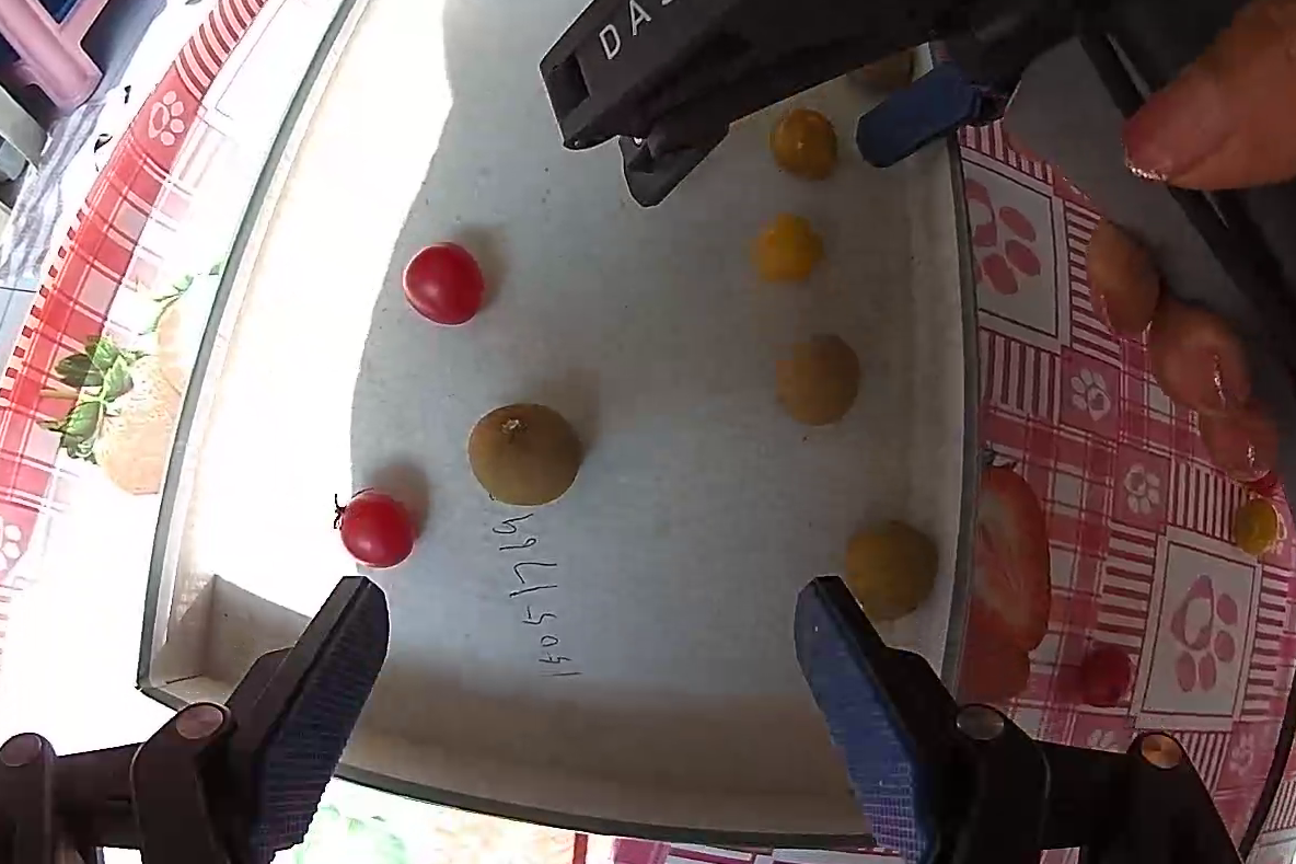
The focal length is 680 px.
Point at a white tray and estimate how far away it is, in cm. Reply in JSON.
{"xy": [635, 319], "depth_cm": 19.6}
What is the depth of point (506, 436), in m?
0.166
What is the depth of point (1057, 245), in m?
0.205
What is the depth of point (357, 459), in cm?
18.8
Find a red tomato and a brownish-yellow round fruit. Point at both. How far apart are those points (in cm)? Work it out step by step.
Red tomato: pixel (447, 285), depth ≈ 18.3 cm
Brownish-yellow round fruit: pixel (525, 452), depth ≈ 16.5 cm
Gap in the image plane ≈ 5.1 cm
Depth gap = 18.3 - 16.5 = 1.8 cm
Straight-line distance = √(gap in the image plane² + depth gap²) = √(5.1² + 1.8²) = 5.4 cm
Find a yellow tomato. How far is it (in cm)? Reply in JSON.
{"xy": [805, 141], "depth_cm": 19.4}
